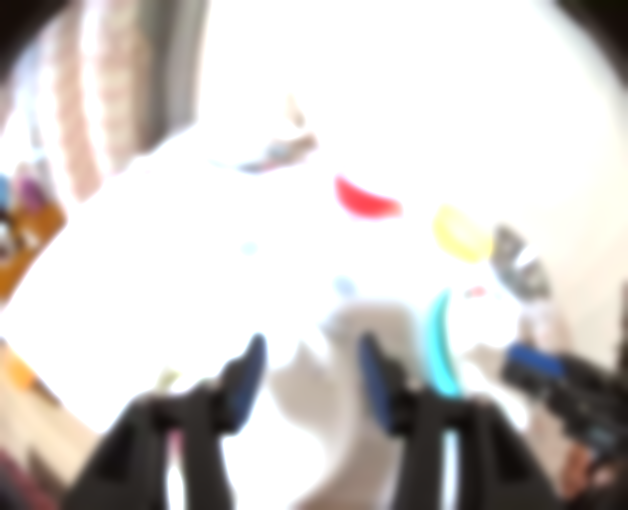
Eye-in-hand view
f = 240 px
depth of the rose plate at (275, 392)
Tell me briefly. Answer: Depth: 6.6 in.
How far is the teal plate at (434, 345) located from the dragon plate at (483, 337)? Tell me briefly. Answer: Roughly 3.5 in.
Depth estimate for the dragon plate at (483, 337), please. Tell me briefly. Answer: Looks like 9.2 in.
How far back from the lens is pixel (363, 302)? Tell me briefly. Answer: Roughly 9.4 in from the viewpoint.
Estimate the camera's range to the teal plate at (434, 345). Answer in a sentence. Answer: It's about 8.3 in away.
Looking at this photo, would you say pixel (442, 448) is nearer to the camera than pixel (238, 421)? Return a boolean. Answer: True
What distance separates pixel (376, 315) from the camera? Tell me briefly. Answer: Roughly 9.2 in.
